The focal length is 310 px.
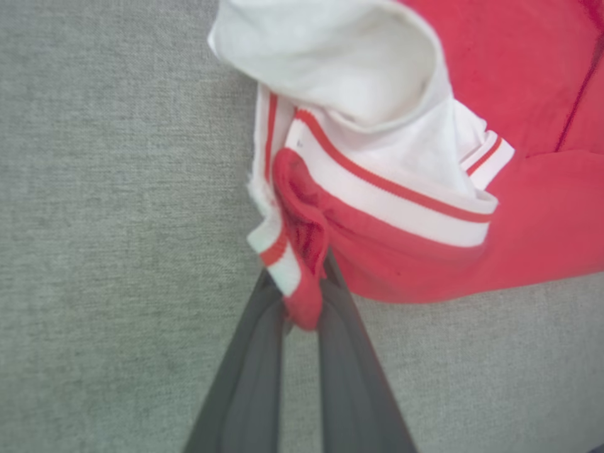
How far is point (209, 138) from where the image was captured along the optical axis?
0.133m

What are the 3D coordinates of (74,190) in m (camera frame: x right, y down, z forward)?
(-0.087, -0.014, 0.120)

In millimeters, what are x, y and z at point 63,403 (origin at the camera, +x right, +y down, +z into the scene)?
(-85, 63, 111)

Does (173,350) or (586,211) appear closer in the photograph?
(173,350)

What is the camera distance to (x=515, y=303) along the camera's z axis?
0.162 metres

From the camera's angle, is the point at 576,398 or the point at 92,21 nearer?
the point at 92,21

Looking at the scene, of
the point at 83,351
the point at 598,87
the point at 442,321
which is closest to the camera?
the point at 83,351

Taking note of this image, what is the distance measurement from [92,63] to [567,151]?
0.248 metres

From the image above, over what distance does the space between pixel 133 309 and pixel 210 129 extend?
0.078 metres

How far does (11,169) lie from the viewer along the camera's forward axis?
0.382 feet

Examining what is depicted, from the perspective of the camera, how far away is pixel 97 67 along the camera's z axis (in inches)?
5.08

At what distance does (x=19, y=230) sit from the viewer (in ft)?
0.373

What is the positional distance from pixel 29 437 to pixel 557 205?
10.01 inches

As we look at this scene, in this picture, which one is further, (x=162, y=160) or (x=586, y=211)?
(x=586, y=211)

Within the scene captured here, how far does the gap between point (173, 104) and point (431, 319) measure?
0.508 ft

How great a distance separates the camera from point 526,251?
155 mm

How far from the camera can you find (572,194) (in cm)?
16.1

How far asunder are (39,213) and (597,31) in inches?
14.06

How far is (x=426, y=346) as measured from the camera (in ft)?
0.484

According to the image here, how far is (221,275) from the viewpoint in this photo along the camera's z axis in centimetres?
12.7

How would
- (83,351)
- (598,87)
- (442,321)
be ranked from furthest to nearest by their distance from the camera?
(598,87)
(442,321)
(83,351)

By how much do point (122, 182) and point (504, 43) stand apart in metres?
0.222

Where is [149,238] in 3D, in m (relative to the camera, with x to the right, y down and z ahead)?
(-0.059, 0.005, 0.123)
